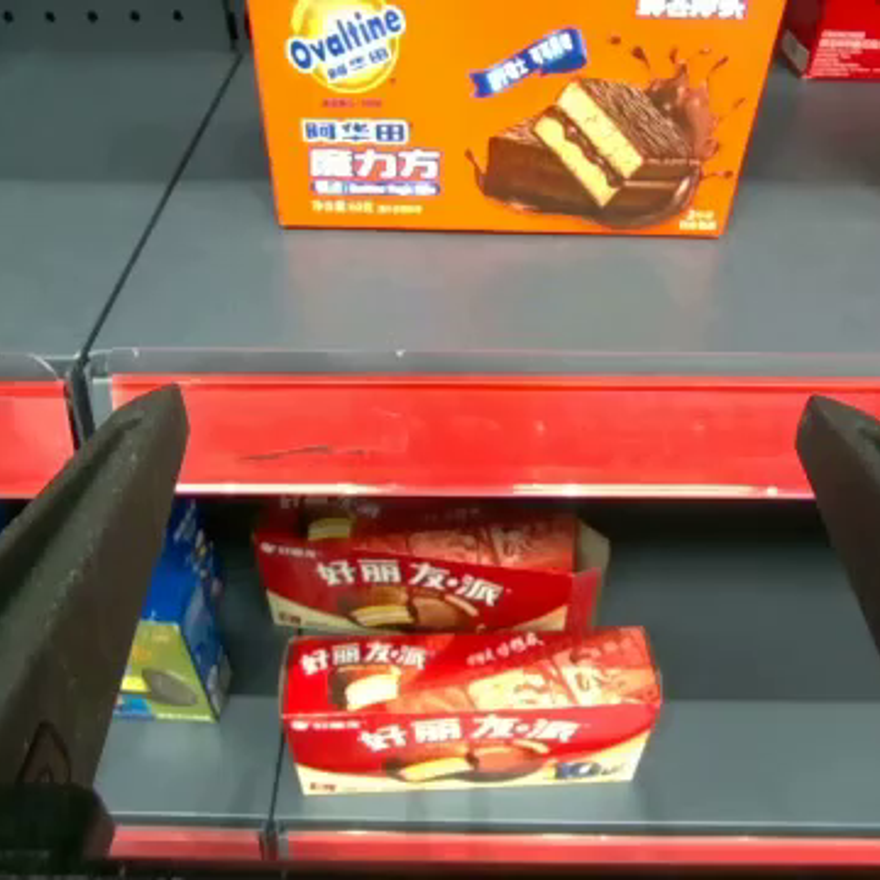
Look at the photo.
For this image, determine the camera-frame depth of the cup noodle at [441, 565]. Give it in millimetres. About 579 millimetres from the camera.
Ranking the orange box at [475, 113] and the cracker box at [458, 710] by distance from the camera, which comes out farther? The cracker box, by depth.
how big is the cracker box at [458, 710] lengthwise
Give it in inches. I'd say 9 inches.
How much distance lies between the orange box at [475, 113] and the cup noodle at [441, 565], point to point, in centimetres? approx 36 centimetres
